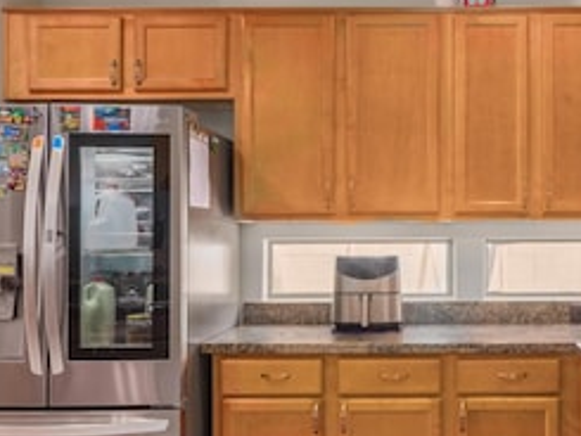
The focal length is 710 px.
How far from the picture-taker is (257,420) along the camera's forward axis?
2.81 metres

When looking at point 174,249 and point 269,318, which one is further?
point 269,318

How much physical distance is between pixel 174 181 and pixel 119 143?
0.78 ft

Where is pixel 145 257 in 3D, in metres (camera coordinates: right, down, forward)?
(-0.51, 0.14, 2.62)

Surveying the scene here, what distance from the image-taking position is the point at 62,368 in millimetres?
2603

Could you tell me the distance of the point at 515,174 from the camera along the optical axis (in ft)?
9.93

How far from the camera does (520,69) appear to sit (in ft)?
9.91

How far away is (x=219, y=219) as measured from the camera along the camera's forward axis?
3028mm

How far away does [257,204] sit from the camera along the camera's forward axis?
313 centimetres

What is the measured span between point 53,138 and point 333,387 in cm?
140

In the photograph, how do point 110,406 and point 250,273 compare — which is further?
point 250,273

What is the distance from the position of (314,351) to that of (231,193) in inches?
32.9

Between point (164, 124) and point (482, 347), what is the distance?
4.81 ft

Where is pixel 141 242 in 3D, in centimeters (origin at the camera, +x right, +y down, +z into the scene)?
(-53, 9, 262)

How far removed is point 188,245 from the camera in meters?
2.68

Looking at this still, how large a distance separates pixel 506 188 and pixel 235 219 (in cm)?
121

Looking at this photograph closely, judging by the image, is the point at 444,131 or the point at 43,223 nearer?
the point at 43,223

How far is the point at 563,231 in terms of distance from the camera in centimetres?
329

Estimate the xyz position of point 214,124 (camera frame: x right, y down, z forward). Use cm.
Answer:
(-35, -45, 344)

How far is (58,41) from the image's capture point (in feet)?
10.6

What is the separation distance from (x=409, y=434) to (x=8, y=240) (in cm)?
166
